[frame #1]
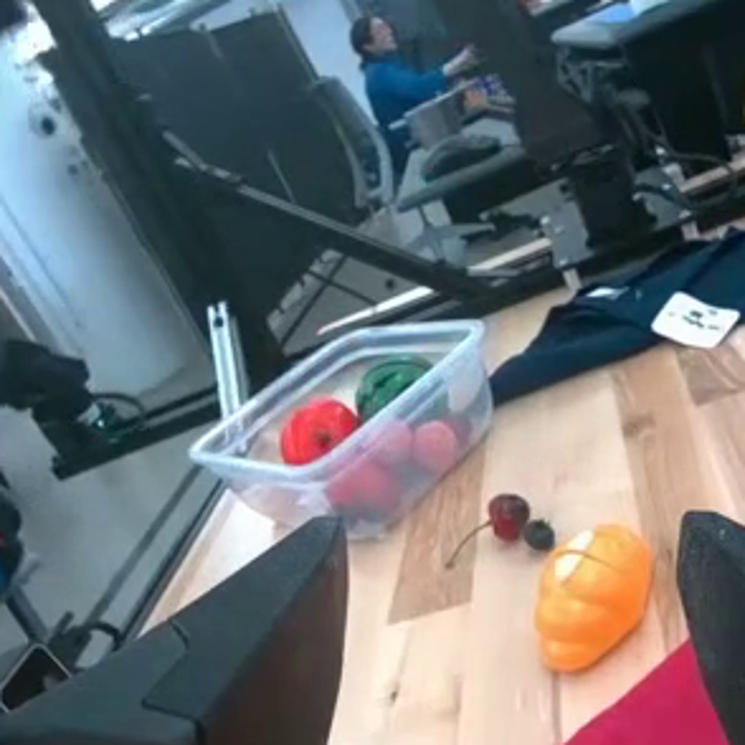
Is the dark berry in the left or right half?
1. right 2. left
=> 1. right
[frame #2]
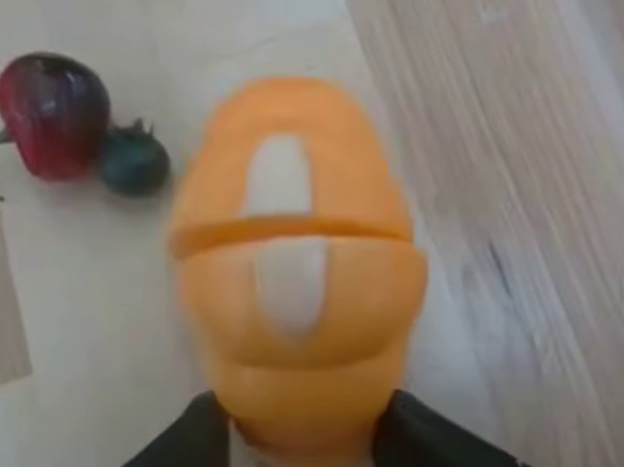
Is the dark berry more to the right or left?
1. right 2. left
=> 2. left
